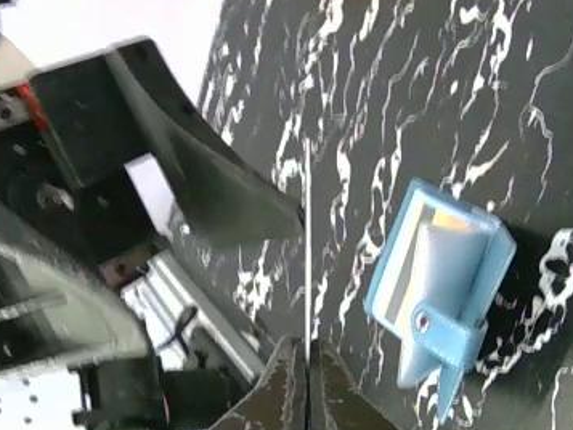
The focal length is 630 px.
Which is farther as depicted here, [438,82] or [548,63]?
[438,82]

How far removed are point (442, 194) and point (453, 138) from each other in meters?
0.04

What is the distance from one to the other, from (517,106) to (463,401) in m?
0.18

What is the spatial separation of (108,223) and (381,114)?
26.2 centimetres

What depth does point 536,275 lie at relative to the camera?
35.0cm

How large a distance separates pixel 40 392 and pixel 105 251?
0.29 meters

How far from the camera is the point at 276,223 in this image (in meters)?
0.26

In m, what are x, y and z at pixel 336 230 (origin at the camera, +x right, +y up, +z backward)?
(0.041, -0.013, -0.515)

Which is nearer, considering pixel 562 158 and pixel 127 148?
pixel 127 148

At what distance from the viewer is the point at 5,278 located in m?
0.23

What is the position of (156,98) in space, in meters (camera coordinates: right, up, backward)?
(-0.055, 0.049, -0.278)

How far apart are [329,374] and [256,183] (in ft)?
0.51

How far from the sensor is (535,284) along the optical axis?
349mm

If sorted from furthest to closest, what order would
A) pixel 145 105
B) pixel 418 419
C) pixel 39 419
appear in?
pixel 39 419, pixel 418 419, pixel 145 105

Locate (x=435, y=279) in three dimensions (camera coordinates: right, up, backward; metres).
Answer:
(0.082, -0.036, -0.341)

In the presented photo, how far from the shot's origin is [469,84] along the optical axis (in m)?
0.41

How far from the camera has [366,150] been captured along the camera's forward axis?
49.4 centimetres

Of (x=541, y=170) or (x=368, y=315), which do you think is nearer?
(x=541, y=170)

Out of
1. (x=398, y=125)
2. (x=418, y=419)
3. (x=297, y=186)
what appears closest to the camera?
(x=418, y=419)

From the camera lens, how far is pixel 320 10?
576 millimetres

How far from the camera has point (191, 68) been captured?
0.80 metres

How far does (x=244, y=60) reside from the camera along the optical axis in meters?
0.69

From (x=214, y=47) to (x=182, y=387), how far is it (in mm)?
400
